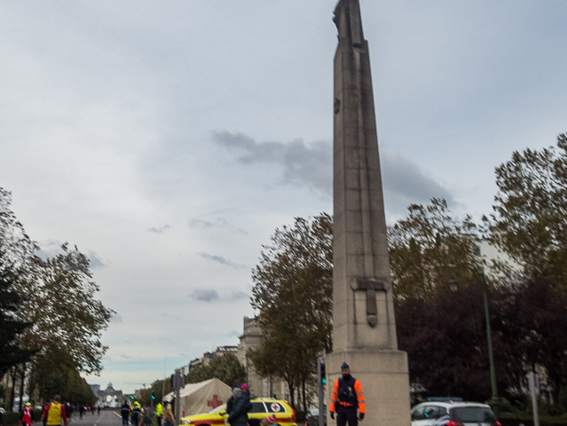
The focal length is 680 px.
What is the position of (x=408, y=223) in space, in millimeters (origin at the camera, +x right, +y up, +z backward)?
(8614, -704, -47906)

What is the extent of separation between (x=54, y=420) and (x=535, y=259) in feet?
96.2

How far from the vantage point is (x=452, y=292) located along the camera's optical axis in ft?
137

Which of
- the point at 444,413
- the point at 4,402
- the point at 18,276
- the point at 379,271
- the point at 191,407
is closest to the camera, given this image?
the point at 379,271

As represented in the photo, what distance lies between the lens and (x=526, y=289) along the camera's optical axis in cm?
4019

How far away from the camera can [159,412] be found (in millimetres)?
37203

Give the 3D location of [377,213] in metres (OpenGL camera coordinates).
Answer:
(2.26, -0.01, -16.70)

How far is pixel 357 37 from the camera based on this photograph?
18.0 metres

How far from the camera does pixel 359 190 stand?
16759 mm

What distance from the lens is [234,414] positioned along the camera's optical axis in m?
15.9

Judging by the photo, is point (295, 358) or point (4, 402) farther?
point (4, 402)

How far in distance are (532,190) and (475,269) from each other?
702 cm

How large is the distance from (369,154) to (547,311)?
85.5ft

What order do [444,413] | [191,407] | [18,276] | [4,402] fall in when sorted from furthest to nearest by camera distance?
[4,402] > [18,276] > [191,407] > [444,413]

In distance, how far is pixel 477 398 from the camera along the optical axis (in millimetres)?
41738

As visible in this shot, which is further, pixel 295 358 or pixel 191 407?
pixel 295 358

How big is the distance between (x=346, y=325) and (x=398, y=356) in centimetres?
138

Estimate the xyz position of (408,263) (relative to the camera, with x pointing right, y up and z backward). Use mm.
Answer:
(8277, -3333, -46052)

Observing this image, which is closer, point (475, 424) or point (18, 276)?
point (475, 424)

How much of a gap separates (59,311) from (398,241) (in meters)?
25.1

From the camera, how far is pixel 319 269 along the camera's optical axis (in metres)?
47.6

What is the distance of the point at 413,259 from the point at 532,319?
907 centimetres

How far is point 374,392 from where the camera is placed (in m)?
15.3
